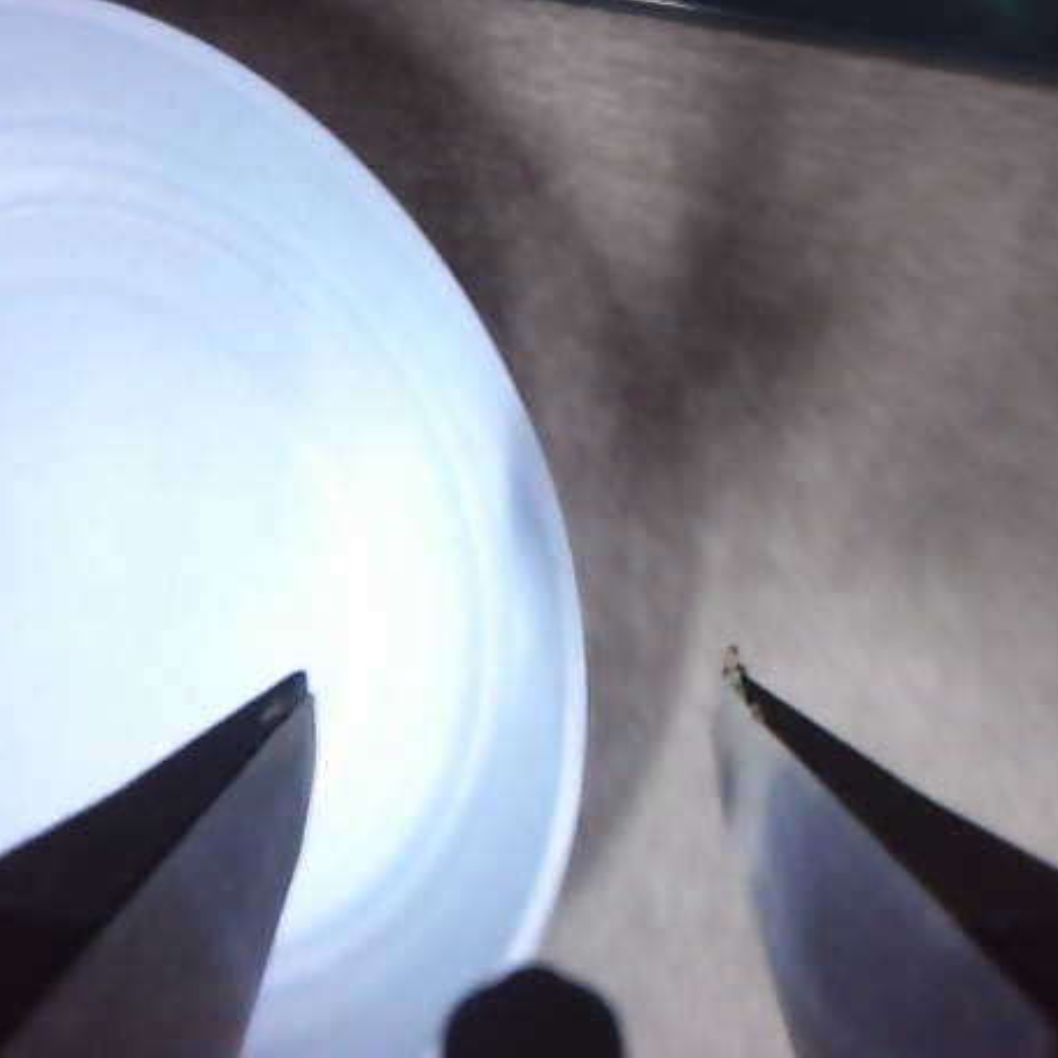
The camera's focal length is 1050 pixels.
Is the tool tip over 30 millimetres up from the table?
yes
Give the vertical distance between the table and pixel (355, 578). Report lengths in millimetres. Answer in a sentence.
Its height is 0 millimetres.
